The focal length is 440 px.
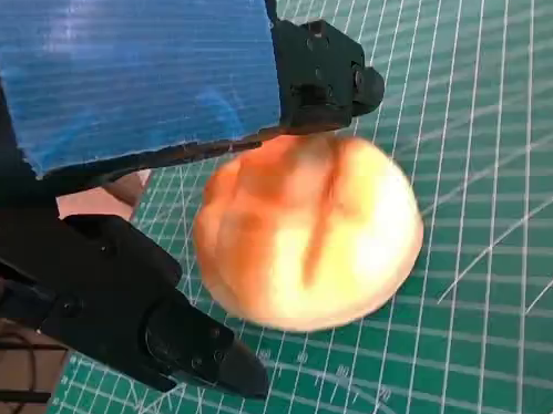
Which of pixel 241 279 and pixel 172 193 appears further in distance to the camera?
pixel 172 193

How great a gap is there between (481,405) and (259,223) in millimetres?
81

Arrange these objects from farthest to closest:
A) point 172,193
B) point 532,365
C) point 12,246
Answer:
point 172,193 → point 532,365 → point 12,246

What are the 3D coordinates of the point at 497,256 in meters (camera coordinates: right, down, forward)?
(0.070, 0.016, 0.138)

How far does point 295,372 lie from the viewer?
15.2cm

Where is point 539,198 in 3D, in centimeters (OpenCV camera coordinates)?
(8.5, -0.3, 14.1)

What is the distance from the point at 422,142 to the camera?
6.91 inches

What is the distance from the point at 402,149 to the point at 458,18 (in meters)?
0.075

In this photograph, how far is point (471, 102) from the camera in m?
0.173

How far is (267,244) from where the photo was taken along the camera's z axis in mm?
129

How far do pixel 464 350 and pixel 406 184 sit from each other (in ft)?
0.176

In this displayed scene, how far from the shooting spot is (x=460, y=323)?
0.439 ft

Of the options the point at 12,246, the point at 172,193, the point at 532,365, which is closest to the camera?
the point at 12,246

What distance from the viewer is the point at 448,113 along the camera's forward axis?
17.6 centimetres

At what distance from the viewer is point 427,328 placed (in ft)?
0.452

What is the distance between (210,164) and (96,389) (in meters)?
0.123

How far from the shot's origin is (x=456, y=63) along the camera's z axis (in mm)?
188

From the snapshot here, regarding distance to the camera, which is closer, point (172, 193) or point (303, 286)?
point (303, 286)

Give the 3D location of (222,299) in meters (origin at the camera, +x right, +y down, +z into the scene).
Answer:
(-0.019, 0.032, 0.148)

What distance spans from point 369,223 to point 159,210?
0.475ft

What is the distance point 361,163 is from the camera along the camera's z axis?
13.6 cm

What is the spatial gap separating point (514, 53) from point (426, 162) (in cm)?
5.8

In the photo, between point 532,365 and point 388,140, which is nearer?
point 532,365
